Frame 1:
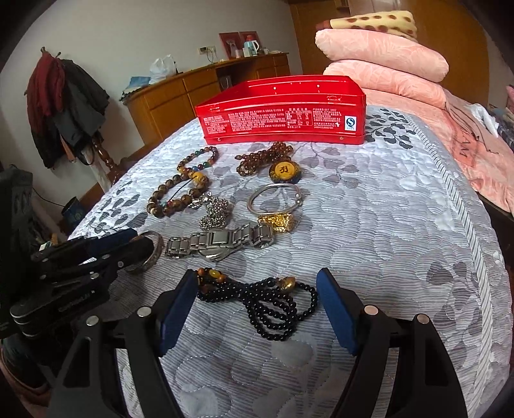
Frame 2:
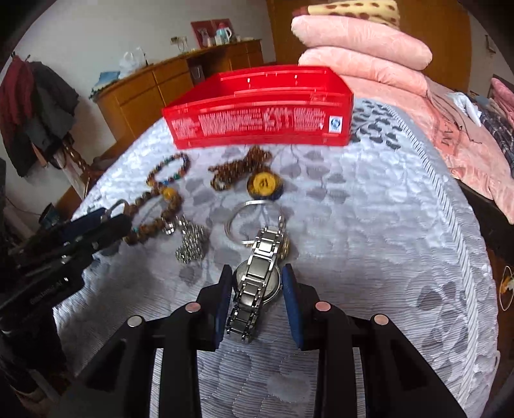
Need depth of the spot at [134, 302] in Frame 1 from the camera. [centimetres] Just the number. 12.8
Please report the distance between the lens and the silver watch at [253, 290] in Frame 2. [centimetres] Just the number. 11.0
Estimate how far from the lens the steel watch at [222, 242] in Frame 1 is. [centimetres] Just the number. 14.7
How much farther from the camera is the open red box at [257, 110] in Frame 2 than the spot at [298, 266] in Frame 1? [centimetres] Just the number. 7.1
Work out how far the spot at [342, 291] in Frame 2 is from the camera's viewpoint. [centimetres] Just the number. 11.7
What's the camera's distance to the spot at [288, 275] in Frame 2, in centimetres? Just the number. 10.4
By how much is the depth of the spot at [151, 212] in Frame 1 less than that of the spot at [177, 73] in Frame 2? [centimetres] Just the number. 111.1
